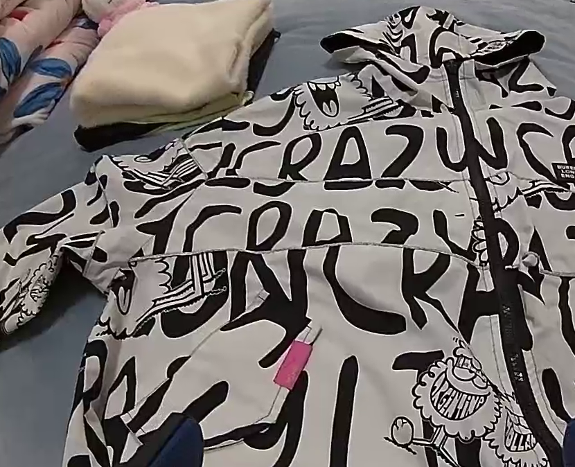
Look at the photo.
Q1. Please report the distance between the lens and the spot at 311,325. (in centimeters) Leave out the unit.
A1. 29.4

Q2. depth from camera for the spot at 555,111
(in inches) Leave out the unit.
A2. 17.0

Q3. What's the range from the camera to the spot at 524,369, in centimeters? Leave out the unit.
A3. 24.0

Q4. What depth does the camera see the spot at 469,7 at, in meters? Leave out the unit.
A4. 0.688

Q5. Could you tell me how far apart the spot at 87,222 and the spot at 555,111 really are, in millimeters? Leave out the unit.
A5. 554

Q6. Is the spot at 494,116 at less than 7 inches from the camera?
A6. no

